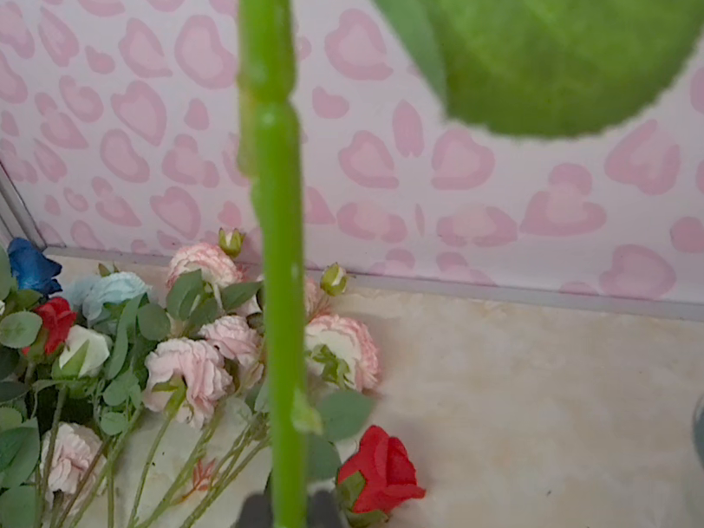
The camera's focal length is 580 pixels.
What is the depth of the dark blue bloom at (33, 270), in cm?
51.0
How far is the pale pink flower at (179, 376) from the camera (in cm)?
50.6
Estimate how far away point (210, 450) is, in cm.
50.9
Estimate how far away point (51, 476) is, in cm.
48.6
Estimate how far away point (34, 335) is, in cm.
52.4
